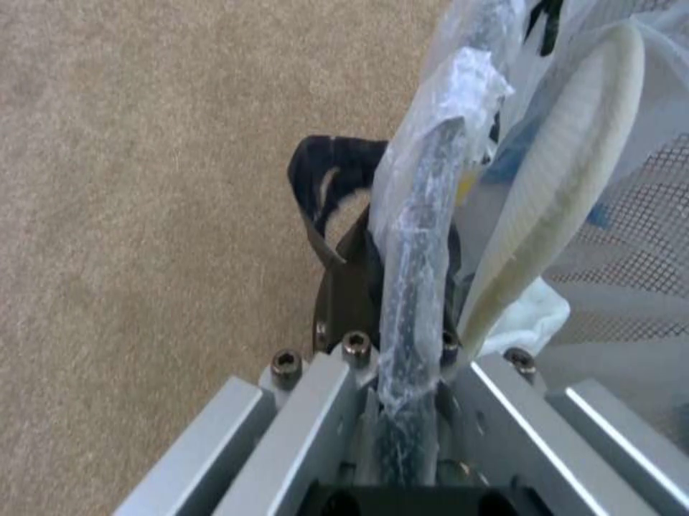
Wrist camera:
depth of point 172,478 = 64 mm
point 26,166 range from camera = 356 mm
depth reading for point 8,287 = 321 mm
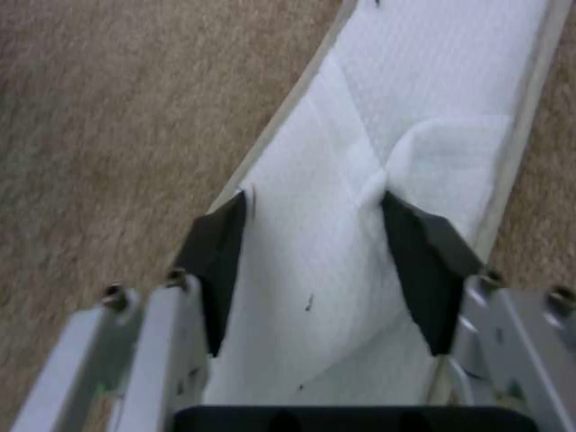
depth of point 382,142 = 132 mm
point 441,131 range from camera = 129 mm
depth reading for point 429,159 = 131 mm
